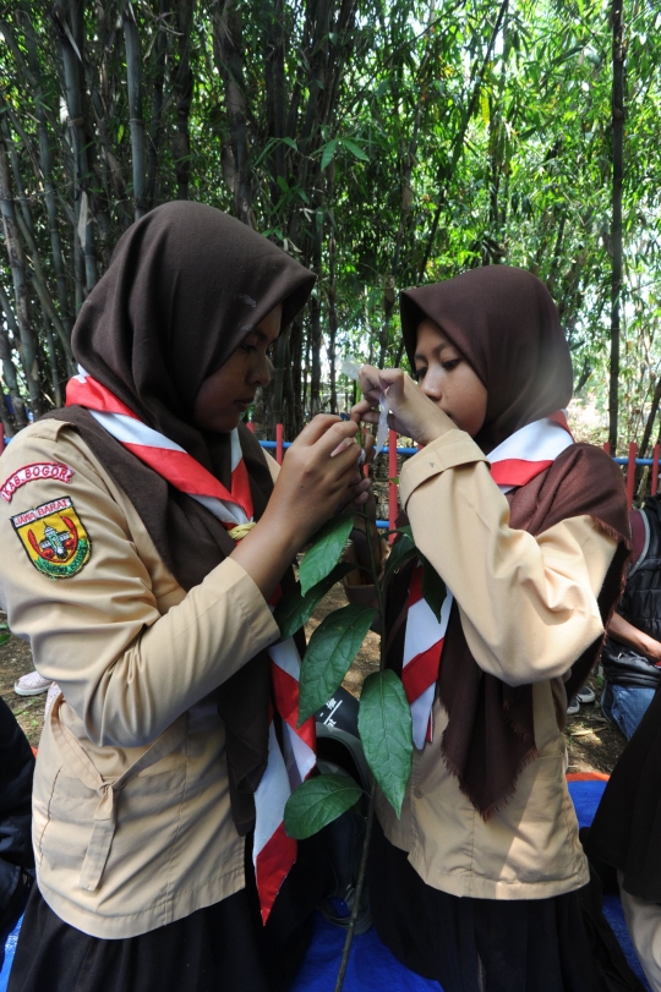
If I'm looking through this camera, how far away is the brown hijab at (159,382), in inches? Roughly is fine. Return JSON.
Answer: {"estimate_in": 29}
